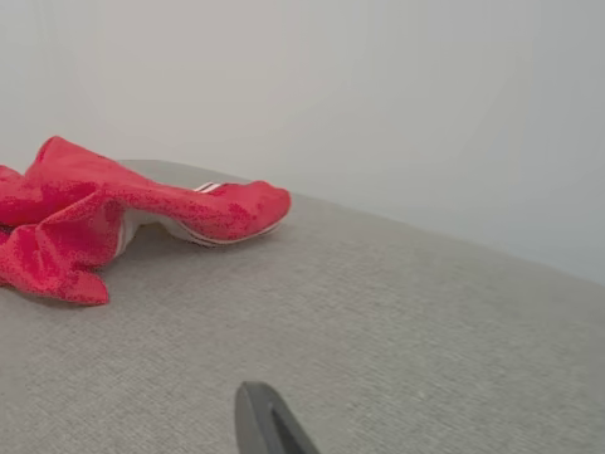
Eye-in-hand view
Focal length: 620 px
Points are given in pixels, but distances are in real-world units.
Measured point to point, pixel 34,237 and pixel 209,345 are 5.1 inches apart.
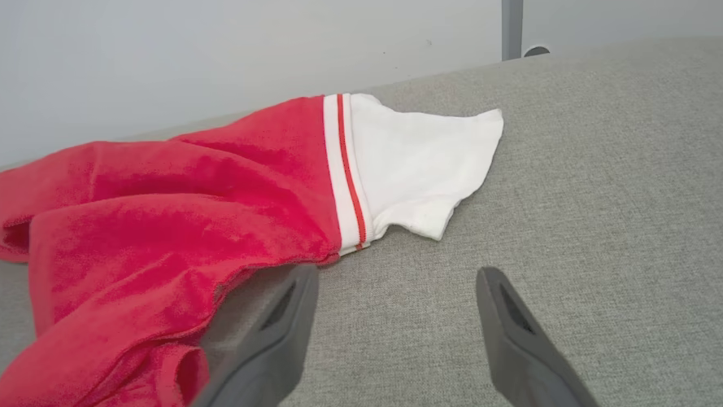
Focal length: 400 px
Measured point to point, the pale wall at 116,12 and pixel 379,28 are 13.9 inches apart.
